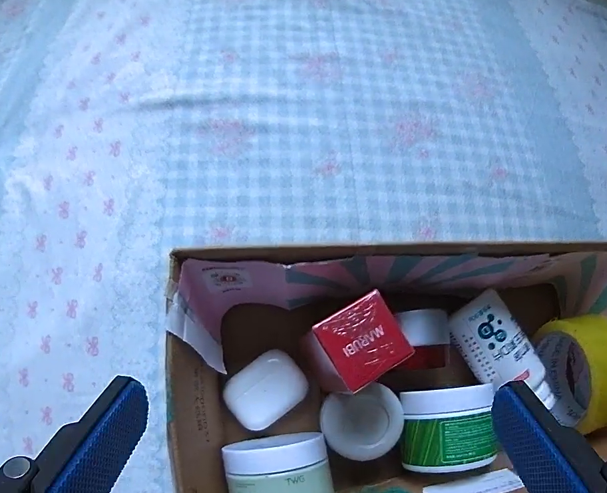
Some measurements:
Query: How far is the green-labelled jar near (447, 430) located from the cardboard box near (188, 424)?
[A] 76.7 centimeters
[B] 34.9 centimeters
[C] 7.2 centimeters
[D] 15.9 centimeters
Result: [D] 15.9 centimeters
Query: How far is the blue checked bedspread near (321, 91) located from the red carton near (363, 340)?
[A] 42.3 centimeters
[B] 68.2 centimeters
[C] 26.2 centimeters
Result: [C] 26.2 centimeters
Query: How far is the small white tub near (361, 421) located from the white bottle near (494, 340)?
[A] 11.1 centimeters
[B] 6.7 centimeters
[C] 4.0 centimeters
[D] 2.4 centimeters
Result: [A] 11.1 centimeters
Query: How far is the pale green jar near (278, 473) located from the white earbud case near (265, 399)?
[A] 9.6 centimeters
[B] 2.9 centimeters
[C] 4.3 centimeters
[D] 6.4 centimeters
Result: [D] 6.4 centimeters
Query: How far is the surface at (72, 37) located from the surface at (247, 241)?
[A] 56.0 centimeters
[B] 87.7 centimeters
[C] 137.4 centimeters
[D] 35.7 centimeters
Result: [D] 35.7 centimeters
